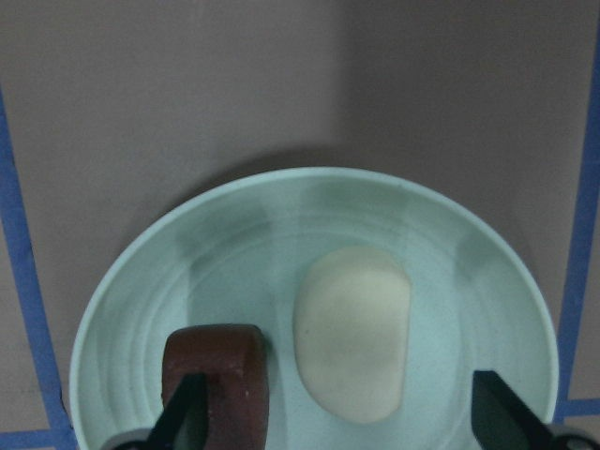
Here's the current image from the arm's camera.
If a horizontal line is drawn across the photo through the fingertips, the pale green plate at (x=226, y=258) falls above it.
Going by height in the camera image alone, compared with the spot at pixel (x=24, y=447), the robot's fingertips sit higher.
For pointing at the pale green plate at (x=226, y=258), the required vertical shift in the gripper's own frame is up.
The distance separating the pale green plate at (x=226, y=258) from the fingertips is 0.07 metres.
